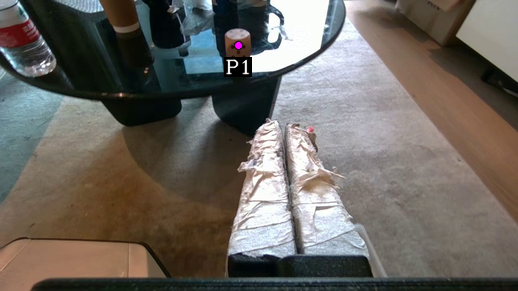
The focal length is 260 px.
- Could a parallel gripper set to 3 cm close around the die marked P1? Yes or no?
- no
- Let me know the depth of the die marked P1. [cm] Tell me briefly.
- Along the camera's viewing axis, the die marked P1 is 50.4 cm out.
